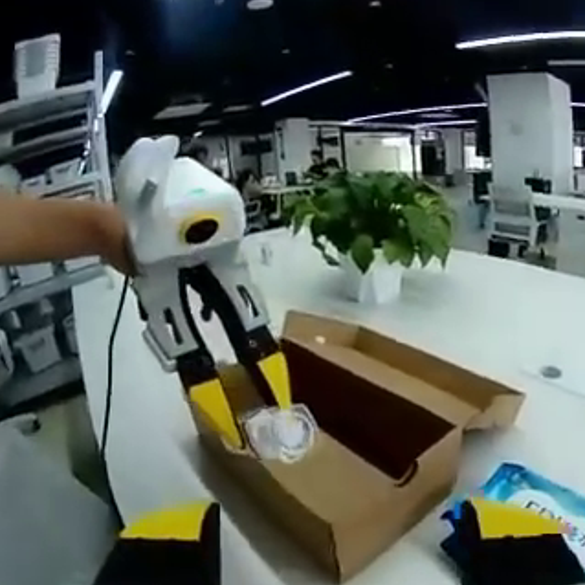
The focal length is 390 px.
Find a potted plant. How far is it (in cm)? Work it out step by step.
Position in the image: (380, 222)
Opposite edges: (337, 172), (407, 266)
Size in the image = sqrt((407 - 337)^2 + (266 - 172)^2) = 117 px
Real size: about 24.7 cm
Distance from the camera = focal length * real size / size in the image = 390 * 24.7 / 117 = 82.3 cm
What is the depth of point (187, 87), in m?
4.256
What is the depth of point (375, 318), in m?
0.789
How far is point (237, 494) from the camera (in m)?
0.385
